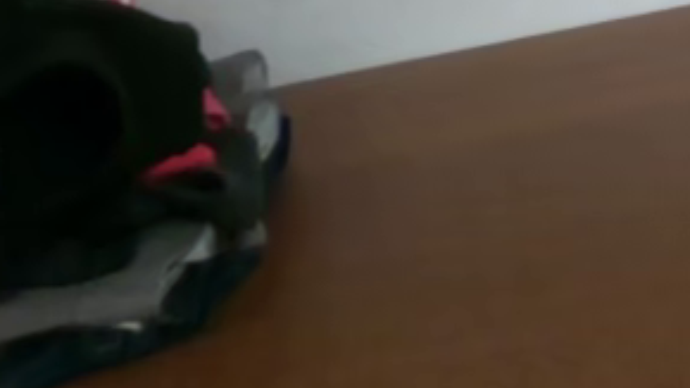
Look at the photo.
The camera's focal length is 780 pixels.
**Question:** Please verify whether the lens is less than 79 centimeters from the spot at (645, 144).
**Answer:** yes

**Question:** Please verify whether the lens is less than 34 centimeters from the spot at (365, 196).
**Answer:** no

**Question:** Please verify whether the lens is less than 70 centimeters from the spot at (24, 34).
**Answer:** yes

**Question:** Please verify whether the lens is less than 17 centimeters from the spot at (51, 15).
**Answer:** no

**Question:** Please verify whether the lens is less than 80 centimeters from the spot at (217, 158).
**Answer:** yes

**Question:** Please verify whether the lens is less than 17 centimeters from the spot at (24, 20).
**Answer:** no

